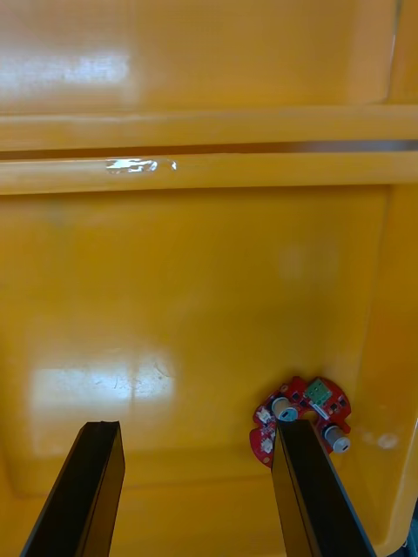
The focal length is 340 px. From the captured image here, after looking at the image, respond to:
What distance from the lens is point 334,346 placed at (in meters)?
0.271

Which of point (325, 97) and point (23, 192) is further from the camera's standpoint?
point (325, 97)

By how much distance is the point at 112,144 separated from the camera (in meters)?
0.149

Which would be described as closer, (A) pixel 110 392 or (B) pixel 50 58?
(B) pixel 50 58

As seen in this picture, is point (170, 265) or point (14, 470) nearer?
point (170, 265)

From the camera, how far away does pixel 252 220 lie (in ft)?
0.757

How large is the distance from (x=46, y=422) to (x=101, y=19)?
284 millimetres

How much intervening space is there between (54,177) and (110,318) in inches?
4.80

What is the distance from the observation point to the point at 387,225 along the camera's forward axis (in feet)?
0.779

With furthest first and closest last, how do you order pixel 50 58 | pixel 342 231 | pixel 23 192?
pixel 342 231
pixel 50 58
pixel 23 192

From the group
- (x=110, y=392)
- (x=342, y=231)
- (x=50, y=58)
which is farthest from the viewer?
(x=110, y=392)

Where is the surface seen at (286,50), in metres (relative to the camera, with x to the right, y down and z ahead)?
(0.050, -0.128, 0.198)

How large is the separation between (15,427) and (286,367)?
0.738ft

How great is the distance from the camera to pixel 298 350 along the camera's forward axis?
0.885 feet

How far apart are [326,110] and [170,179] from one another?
76mm

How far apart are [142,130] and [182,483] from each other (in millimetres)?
300

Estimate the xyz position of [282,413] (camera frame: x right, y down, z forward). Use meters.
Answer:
(0.062, 0.109, 0.257)

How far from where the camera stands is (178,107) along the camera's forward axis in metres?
0.203

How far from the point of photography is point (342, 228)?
237 millimetres

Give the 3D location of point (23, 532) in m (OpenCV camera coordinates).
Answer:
(-0.148, 0.220, 0.284)

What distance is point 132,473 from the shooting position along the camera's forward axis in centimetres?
30.0

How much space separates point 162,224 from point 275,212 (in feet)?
0.250

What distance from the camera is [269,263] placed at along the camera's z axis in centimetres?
24.2
